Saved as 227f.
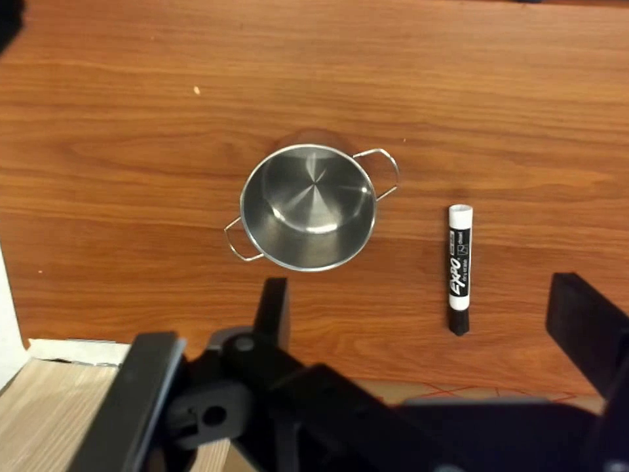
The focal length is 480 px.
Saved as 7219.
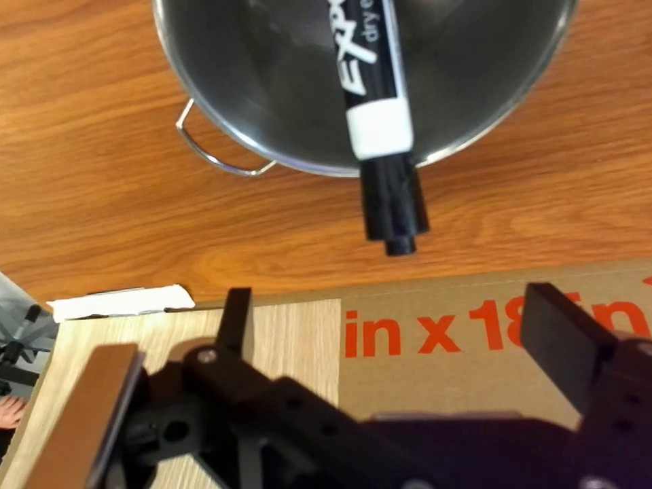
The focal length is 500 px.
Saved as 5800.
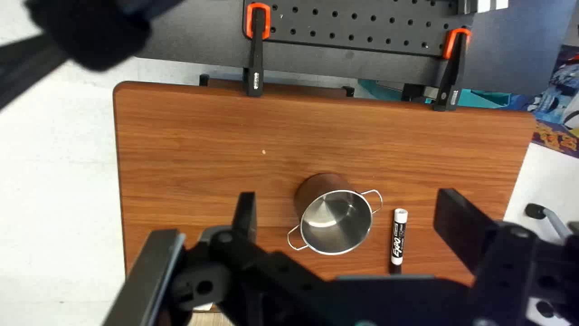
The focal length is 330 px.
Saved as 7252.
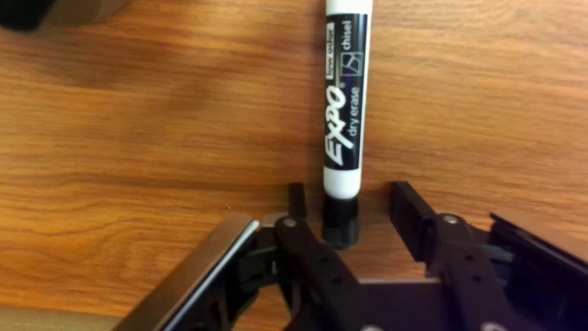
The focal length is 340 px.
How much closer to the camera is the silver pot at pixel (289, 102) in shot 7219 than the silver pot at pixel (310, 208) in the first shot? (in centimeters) 24.0 centimetres.
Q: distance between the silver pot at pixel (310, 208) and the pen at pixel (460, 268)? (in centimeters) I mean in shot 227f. 13.8 centimetres.
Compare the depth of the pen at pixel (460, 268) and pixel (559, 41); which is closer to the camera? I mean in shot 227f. Pixel (559, 41).
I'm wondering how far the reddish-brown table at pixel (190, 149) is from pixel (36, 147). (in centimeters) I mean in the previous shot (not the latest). 104.6 centimetres.
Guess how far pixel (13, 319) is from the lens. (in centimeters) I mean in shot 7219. 185.8 centimetres.
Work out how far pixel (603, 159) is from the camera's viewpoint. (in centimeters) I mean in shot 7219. 23.2 centimetres.
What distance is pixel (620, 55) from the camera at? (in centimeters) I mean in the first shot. 35.2 centimetres.
